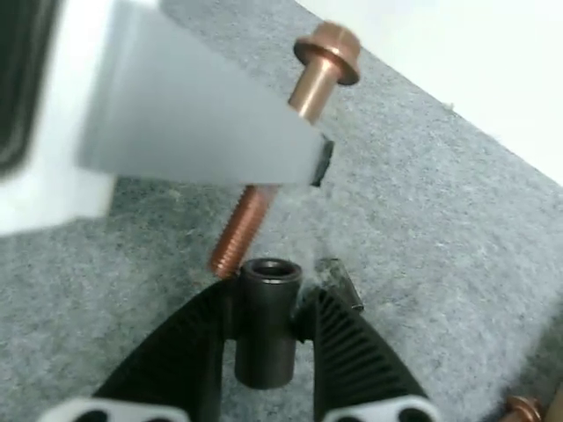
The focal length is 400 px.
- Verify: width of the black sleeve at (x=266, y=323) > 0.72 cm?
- yes
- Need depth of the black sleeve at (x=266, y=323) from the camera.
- It's 11.2 cm away.
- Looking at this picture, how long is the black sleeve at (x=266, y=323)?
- About 3.8 cm, I think.
